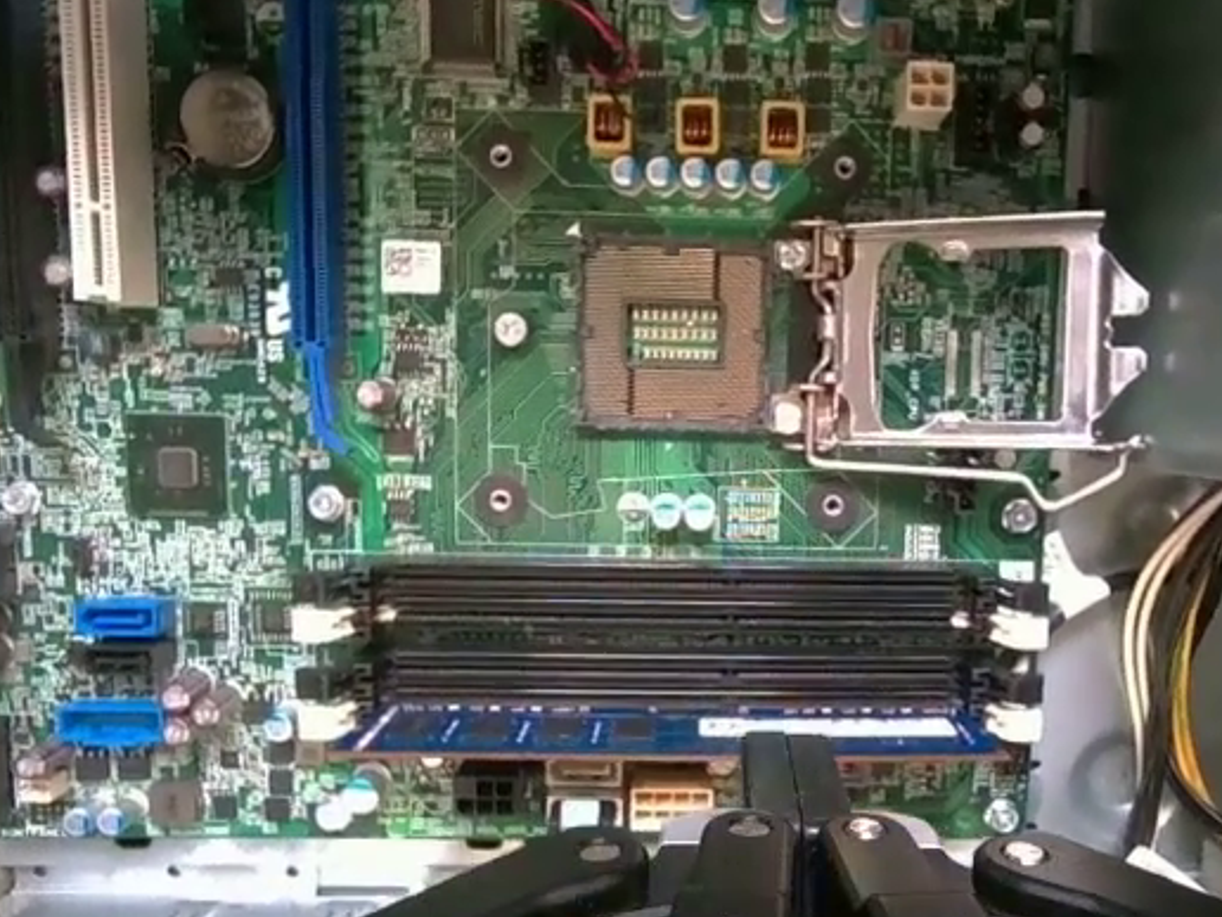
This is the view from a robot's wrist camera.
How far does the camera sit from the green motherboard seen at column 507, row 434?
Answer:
21.0 cm
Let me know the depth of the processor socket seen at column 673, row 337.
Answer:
20.9 cm
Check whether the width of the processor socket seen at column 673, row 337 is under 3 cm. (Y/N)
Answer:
N
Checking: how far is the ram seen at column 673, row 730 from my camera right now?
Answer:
20.2 cm
